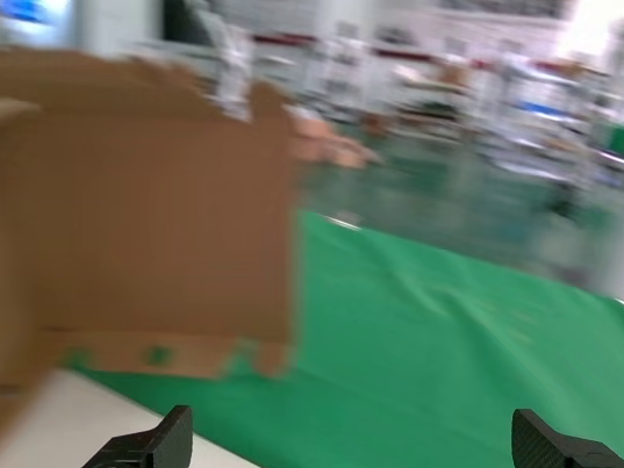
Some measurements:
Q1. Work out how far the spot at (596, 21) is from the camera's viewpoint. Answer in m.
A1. 4.690

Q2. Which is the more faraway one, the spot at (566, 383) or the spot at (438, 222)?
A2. spot at (438, 222)

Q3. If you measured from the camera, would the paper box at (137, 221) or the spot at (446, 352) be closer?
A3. paper box at (137, 221)

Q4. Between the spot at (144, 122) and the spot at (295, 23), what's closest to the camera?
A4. spot at (144, 122)

